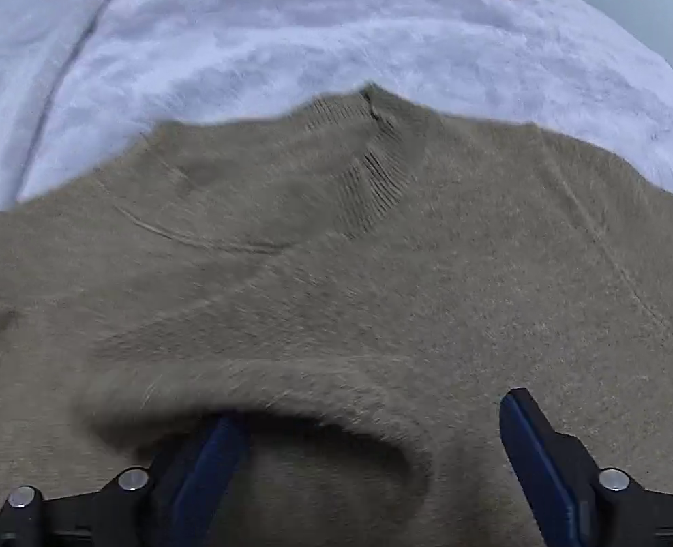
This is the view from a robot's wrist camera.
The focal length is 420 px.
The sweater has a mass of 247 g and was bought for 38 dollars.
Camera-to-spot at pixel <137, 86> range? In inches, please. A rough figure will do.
9 inches

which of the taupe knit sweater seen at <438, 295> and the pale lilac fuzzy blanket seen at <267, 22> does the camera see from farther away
the pale lilac fuzzy blanket

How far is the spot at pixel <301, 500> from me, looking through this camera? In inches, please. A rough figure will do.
5 inches

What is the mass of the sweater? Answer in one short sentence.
The sweater has a mass of 247 g.

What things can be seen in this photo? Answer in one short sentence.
A brown knit sweater, a pale fuzzy blanket and two gripper fingers are in view.

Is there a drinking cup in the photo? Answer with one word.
No

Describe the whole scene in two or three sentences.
A brown knit sweater with a ribbed neckline is spread out on a pale, fuzzy, bluish-lilac surface. Two dark gripper fingers with blue pads reach in from the bottom of the view. The fabric near the left finger is raised in a fold.

